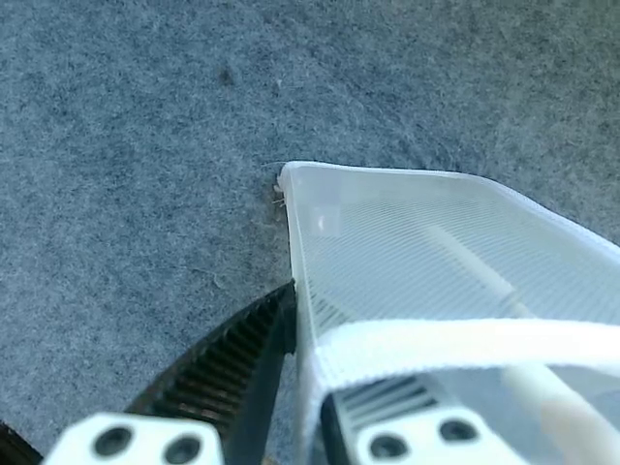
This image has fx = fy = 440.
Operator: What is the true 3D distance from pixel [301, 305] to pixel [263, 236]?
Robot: 14.9 cm
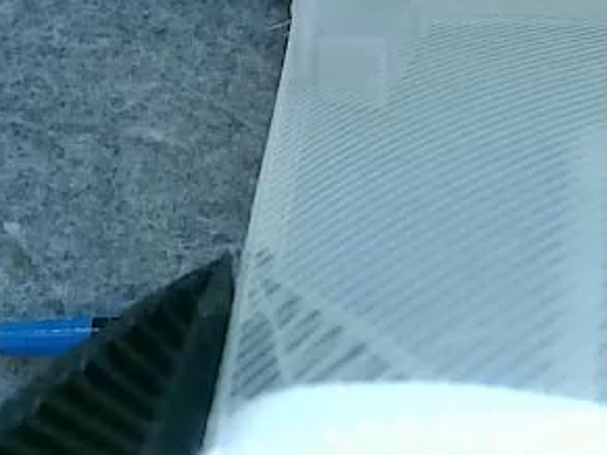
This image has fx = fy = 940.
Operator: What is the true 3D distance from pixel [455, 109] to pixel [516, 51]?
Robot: 2.4 cm
